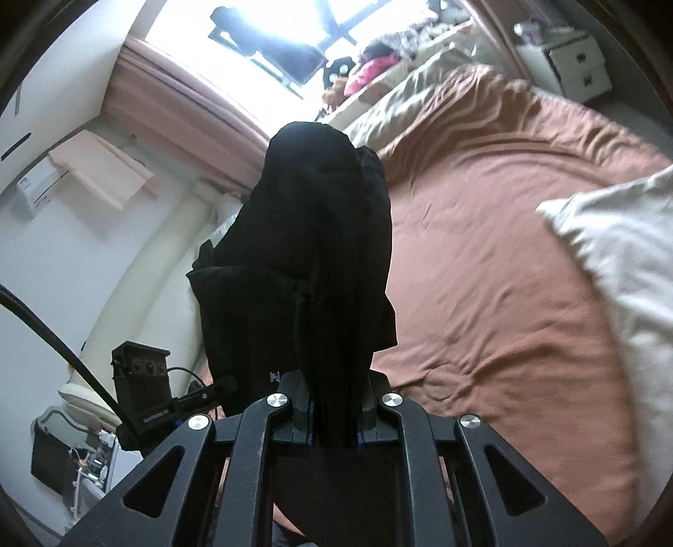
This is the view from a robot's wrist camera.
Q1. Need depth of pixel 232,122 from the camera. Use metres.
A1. 1.37 meters.

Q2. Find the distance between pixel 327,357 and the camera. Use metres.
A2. 0.09 meters.

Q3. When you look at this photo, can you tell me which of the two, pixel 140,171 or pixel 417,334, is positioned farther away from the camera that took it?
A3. Pixel 140,171.

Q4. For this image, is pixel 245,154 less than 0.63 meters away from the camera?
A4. No.

